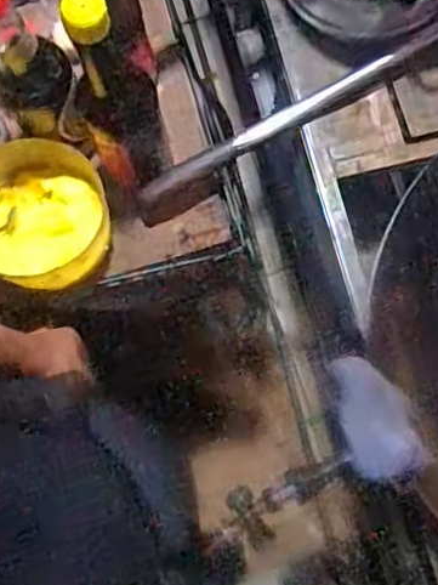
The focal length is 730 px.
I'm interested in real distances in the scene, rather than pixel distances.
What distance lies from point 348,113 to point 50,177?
1.038 ft

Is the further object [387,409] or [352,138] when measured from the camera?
[352,138]

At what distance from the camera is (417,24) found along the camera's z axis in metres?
0.716

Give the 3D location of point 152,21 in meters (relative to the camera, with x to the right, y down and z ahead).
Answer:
(-0.077, -0.313, 0.833)

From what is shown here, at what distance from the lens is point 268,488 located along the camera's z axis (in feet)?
2.622

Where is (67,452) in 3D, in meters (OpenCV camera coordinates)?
(-0.134, 0.141, 0.660)

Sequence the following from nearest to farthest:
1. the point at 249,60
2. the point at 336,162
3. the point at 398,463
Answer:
the point at 398,463, the point at 336,162, the point at 249,60

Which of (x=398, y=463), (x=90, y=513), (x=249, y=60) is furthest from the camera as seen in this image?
(x=249, y=60)

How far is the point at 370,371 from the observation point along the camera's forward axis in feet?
1.890

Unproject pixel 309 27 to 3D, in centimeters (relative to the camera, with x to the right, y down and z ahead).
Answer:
(9.6, -27.9, 75.5)

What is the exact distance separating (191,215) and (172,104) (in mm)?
128

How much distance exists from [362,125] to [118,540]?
46.5cm

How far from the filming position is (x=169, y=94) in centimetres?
78.6

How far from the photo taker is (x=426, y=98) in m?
0.746

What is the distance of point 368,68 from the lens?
719 mm

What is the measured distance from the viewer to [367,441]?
0.558 m

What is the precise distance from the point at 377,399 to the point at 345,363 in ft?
0.126

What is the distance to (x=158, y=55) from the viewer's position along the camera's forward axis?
0.820 metres

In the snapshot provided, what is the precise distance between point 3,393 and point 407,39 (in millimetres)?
521

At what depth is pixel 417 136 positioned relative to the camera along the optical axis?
29.21 inches

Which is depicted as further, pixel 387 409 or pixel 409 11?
pixel 409 11

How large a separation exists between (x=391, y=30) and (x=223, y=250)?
28.1cm

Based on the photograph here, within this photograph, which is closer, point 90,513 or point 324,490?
point 90,513
